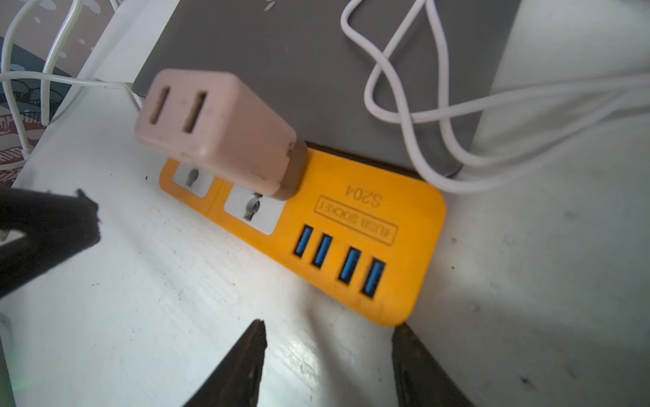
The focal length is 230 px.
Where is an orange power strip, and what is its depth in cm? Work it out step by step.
Position in the image: (355, 233)
Endpoints: (275, 260), (338, 157)
Size in pixels = sqrt((338 - 275)**2 + (260 - 157)**2) = 121 px
Real size ~ 5.1 cm
Depth = focal length * real size / size in pixels = 230 * 5.1 / 121 = 9.7 cm
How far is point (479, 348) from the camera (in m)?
0.086
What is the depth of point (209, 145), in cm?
6.9
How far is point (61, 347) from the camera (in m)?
0.180
